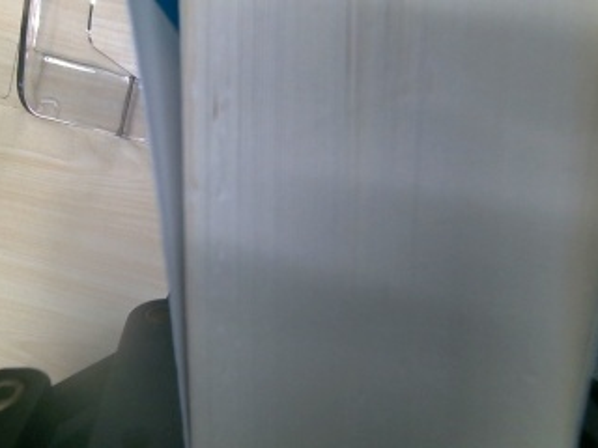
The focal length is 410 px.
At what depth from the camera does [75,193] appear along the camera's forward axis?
30.2cm

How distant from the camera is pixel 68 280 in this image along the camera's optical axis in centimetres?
31.1

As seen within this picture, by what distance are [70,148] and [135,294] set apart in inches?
4.88

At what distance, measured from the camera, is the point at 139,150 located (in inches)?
11.75

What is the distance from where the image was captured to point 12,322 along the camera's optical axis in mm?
315

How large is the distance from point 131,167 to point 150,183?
19 millimetres

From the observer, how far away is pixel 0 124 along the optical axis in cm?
29.5

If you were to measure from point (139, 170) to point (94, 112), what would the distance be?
0.180 feet

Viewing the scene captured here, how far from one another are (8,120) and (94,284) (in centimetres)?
14.4

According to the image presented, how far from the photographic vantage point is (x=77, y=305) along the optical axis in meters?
0.31

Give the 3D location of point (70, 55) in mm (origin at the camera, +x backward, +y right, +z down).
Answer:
(-289, -171, -127)

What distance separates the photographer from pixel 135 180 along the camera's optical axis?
30.1cm

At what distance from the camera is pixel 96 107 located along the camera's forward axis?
294mm

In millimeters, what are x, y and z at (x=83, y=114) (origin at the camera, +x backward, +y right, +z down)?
(-295, -164, -83)

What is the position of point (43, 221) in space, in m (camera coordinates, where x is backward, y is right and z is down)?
(-0.305, -0.202, -0.002)

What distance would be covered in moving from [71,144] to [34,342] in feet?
0.55

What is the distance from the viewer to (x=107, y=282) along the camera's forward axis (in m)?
0.31
